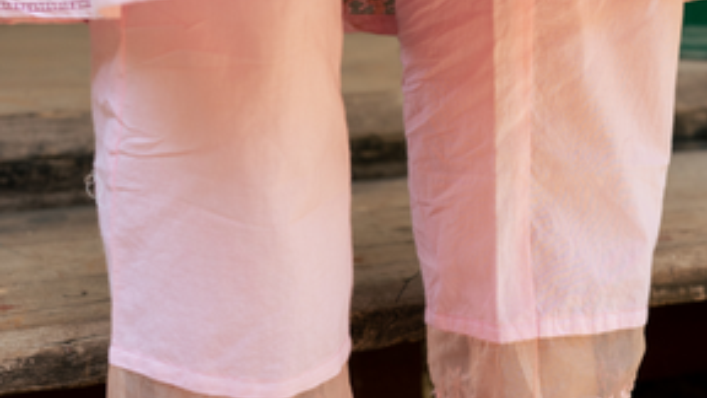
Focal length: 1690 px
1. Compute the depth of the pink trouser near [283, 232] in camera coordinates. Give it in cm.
It's 83.8 centimetres away.
